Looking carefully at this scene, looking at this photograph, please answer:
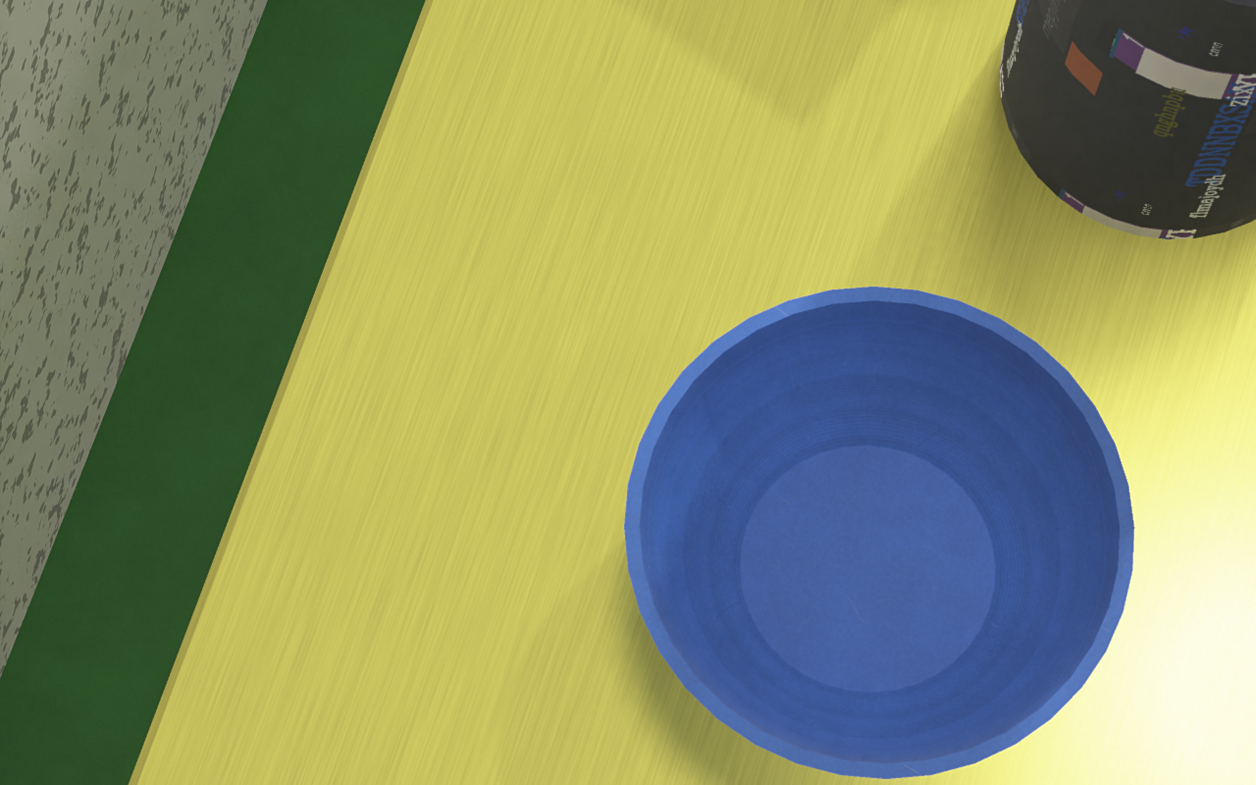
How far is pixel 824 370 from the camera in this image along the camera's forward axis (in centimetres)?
72.3

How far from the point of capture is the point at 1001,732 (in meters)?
0.685

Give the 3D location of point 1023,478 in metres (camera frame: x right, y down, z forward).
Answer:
(0.080, 0.017, 0.721)

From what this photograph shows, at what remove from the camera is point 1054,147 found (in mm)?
729

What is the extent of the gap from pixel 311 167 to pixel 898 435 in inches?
32.48

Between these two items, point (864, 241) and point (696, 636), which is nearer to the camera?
point (696, 636)

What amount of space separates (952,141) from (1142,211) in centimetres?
4.7

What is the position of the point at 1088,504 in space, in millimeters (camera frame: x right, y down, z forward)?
(92, 22, 707)

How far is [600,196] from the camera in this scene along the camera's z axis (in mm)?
752

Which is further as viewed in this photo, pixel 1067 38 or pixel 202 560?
pixel 202 560

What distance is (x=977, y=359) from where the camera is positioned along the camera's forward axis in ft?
2.349

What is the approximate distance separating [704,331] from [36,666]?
769mm

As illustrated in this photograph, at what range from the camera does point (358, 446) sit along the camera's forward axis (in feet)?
2.407

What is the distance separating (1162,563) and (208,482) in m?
0.805

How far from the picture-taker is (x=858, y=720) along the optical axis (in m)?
0.707

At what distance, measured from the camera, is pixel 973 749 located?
2.235 feet

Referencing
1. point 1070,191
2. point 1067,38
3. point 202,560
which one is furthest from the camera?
point 202,560
